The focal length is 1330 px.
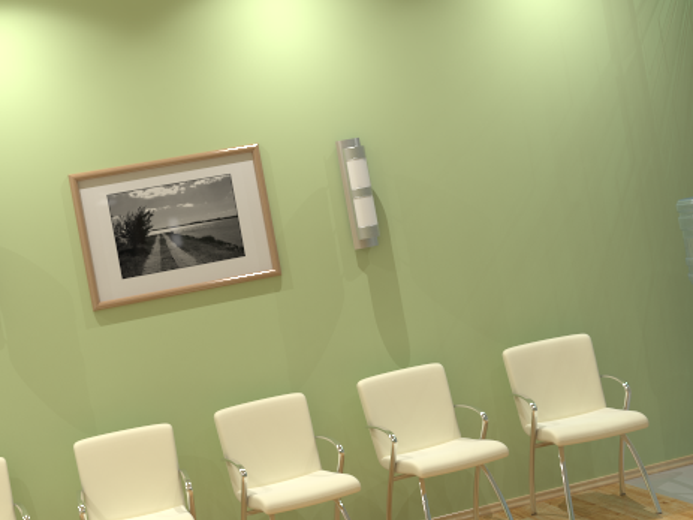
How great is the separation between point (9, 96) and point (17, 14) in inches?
16.4

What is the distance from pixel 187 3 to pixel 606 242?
2660 millimetres

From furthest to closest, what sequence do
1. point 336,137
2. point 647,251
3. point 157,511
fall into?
point 647,251 → point 336,137 → point 157,511

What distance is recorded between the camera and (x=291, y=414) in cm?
676

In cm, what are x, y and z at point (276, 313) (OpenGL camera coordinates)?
(-37, -28, -693)

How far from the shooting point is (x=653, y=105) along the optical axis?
757 cm

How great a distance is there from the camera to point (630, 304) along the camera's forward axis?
296 inches

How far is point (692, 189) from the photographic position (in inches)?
301

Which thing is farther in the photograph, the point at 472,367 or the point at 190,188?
the point at 472,367

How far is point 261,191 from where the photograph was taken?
6890 mm

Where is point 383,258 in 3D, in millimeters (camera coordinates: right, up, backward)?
(197, 8, -7102)

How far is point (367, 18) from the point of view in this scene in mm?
7094

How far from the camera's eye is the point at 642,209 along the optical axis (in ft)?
24.8

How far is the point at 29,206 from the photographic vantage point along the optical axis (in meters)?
6.56

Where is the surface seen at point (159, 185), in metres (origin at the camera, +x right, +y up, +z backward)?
(-0.96, 0.38, -6.75)

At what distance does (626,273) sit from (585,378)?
0.73 meters

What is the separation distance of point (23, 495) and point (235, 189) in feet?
6.17

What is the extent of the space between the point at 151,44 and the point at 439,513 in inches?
115

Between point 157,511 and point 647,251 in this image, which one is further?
point 647,251

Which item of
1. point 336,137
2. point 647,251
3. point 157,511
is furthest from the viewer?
point 647,251

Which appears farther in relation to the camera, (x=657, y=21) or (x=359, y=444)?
(x=657, y=21)

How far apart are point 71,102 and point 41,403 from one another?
152 centimetres

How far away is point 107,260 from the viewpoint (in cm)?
667
